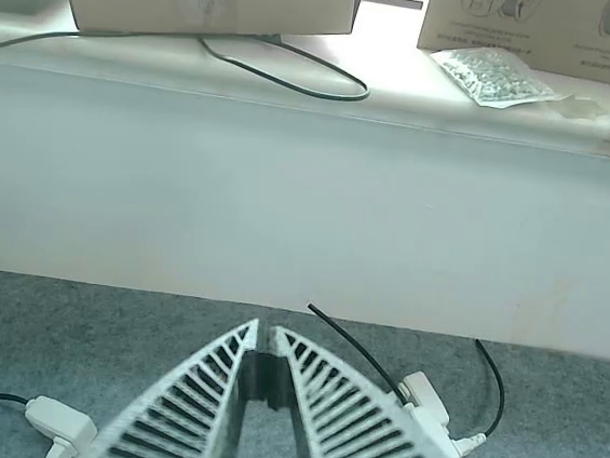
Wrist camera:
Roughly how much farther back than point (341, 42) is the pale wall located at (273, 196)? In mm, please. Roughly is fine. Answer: About 58 mm.
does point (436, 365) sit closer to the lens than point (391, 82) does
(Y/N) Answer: N.
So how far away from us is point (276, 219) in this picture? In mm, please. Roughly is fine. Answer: About 428 mm.
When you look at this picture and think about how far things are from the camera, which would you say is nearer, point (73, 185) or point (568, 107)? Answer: Point (568, 107).
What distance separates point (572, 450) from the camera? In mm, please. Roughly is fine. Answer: About 425 mm.
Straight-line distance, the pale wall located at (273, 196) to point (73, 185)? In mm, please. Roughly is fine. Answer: About 174 mm.
